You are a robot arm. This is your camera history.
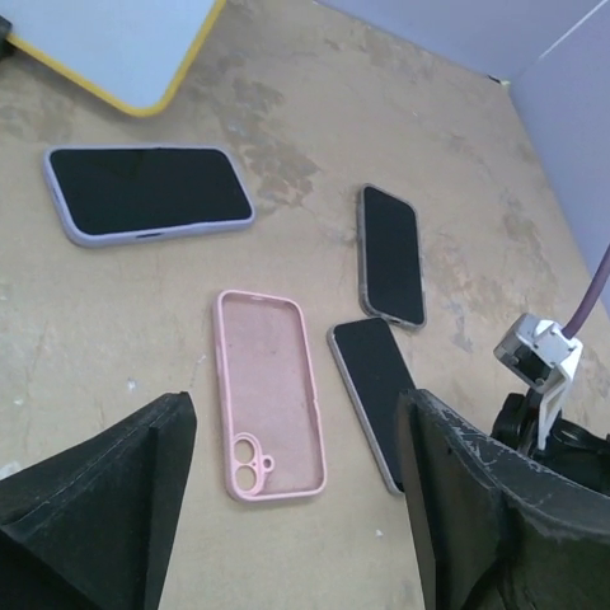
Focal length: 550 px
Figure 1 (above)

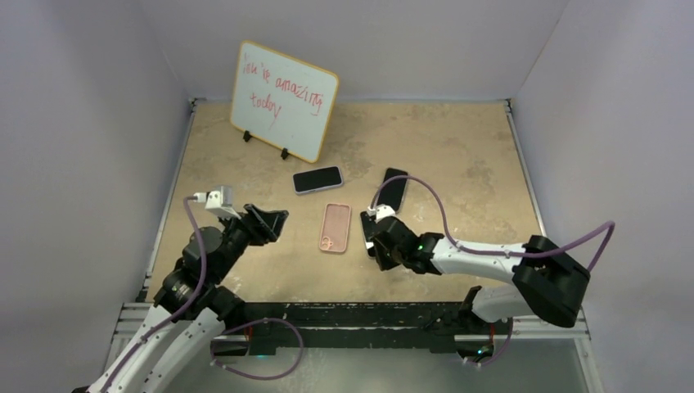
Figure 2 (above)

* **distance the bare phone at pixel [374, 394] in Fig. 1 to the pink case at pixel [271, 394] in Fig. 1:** 9.6 centimetres
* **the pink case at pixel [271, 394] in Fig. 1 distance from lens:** 40.2 centimetres
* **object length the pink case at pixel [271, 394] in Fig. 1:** 15.6 centimetres
